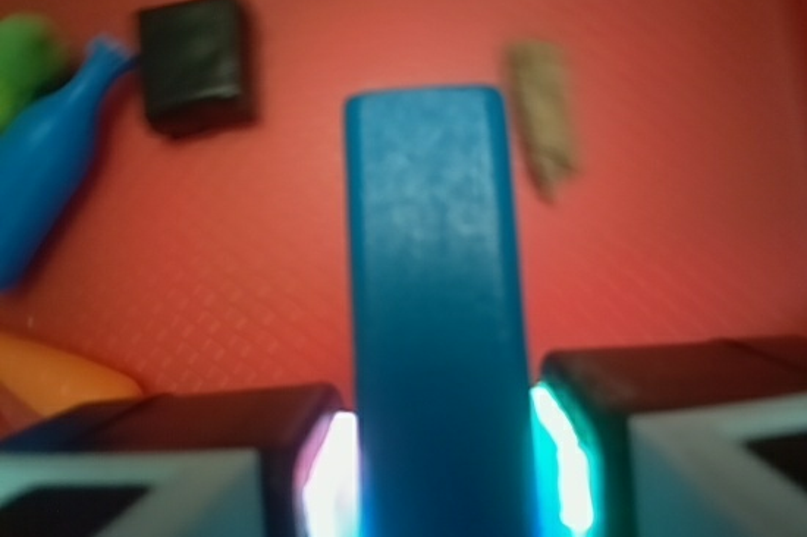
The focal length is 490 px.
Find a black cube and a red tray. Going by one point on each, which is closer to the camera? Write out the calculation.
Black cube: at (194, 40), depth ≈ 17.6 cm
Red tray: at (712, 219), depth ≈ 20.1 cm
Compare the depths: 17.6 < 20.1
Closer to the camera: black cube
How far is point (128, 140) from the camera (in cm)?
19.7
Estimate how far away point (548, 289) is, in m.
0.199
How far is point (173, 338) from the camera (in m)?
0.197
